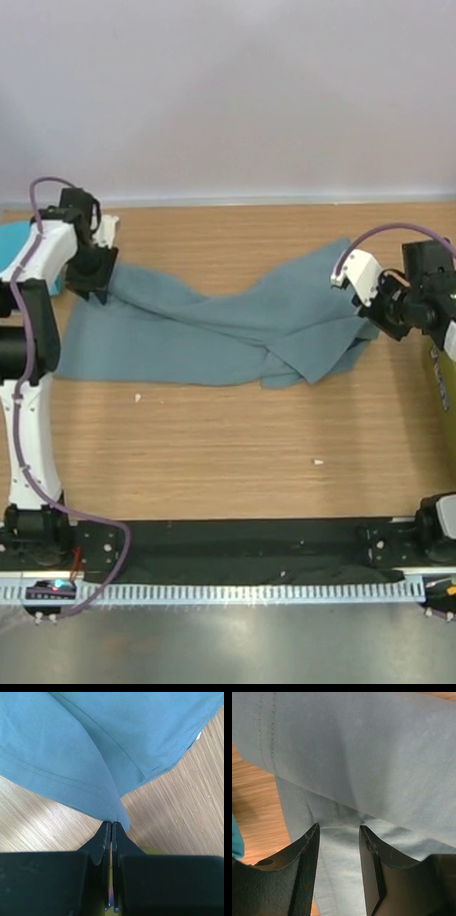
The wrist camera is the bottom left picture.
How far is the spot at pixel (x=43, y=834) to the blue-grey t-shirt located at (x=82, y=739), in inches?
Roughly 5.9 in.

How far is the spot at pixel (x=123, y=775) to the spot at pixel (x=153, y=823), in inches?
Roughly 4.3 in.

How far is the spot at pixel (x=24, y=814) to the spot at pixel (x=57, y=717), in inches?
Roughly 5.4 in.

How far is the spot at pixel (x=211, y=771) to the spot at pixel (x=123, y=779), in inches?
Roughly 7.1 in.

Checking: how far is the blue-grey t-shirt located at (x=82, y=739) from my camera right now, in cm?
Roughly 21.3 cm.

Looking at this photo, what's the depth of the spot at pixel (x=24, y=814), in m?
Roughly 0.256 m.

